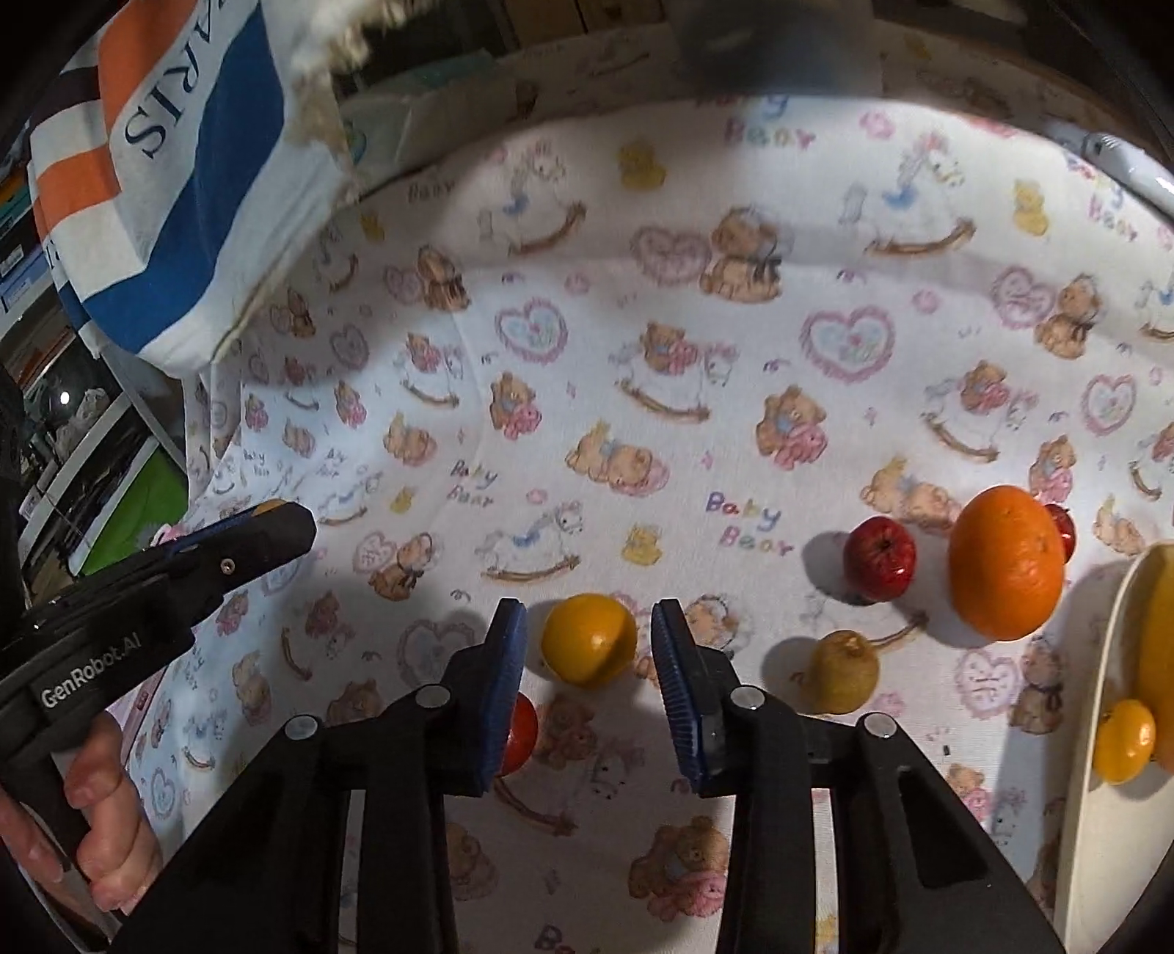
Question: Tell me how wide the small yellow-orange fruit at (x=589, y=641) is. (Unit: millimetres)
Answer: 28 millimetres

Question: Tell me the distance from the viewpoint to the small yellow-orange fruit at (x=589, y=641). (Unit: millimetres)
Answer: 121 millimetres

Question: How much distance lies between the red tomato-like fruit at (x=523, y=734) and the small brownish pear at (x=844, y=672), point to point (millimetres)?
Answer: 91 millimetres

